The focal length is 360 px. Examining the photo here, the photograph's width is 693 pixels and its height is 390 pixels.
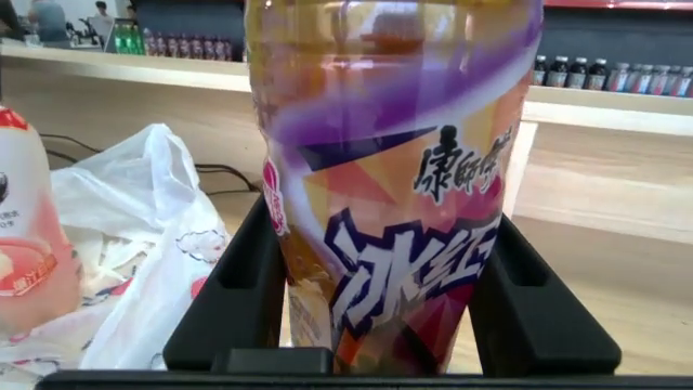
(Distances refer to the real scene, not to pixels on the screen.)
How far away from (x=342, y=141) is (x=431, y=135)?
1.6 cm

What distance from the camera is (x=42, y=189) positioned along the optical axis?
28.8 centimetres

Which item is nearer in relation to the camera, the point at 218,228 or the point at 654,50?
the point at 218,228

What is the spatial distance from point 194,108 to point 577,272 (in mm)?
600

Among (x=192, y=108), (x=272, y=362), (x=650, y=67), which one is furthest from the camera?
(x=650, y=67)

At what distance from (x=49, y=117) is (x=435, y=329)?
2.735 feet

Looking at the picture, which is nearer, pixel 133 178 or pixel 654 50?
pixel 133 178

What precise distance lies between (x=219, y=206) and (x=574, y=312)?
501 millimetres

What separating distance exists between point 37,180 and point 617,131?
59.8cm

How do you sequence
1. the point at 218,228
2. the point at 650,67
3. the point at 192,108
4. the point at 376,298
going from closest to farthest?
the point at 376,298 < the point at 218,228 < the point at 192,108 < the point at 650,67

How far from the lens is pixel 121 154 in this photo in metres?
0.442

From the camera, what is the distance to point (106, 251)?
0.400 metres

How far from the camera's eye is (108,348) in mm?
258

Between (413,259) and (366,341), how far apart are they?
2.8cm

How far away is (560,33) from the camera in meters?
1.750

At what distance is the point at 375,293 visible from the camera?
0.263 ft

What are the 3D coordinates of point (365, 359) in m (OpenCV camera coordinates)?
(0.005, 0.042, 0.091)

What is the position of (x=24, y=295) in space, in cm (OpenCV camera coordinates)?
(-26.7, 8.3, 29.3)

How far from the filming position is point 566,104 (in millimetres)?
363

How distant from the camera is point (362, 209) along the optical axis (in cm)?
7.0

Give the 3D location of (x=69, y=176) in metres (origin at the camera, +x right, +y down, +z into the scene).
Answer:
(-0.316, -0.022, 0.404)

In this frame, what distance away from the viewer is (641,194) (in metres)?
0.457

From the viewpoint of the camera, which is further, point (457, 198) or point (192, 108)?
point (192, 108)
